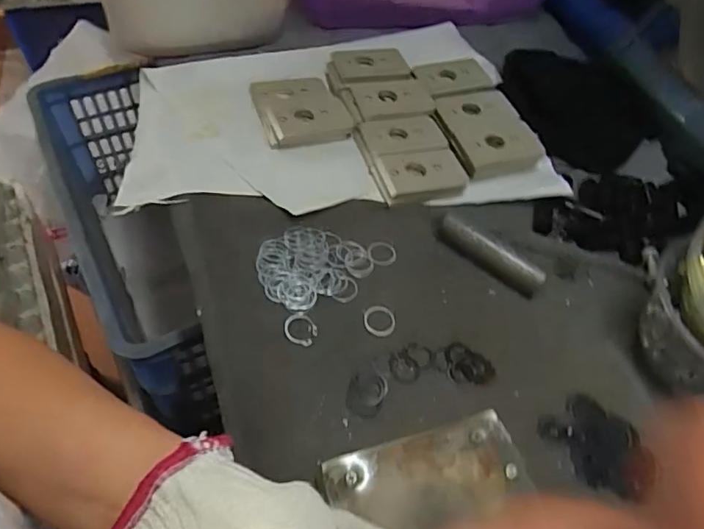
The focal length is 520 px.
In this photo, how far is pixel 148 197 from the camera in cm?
45.5

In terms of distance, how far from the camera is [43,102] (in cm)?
73.2

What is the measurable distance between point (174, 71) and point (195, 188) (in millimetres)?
183

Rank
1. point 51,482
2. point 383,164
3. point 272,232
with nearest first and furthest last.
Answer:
point 51,482 → point 272,232 → point 383,164

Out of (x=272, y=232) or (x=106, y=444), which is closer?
(x=106, y=444)

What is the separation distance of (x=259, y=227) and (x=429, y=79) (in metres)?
0.252

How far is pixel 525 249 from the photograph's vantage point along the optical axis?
450mm

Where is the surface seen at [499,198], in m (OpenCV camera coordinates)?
(0.134, -0.060, 0.475)

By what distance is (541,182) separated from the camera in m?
0.488

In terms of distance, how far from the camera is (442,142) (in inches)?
19.69

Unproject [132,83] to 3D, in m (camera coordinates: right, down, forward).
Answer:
(-0.321, -0.265, 0.769)

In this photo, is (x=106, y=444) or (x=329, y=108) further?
(x=329, y=108)

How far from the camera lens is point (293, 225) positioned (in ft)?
1.438

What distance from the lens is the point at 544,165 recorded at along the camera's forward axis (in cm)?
49.6

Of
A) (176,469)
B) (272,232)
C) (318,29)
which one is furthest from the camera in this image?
(318,29)

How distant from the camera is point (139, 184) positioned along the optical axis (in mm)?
468

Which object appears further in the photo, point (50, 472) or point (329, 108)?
point (329, 108)

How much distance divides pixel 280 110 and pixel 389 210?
15.2 centimetres

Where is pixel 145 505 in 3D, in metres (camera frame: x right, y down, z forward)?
(-0.076, 0.089, 0.194)

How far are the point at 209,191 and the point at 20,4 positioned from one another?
1.413 m

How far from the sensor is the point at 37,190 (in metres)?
0.910

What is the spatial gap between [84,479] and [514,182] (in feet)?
1.336

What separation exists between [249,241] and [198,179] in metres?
0.086
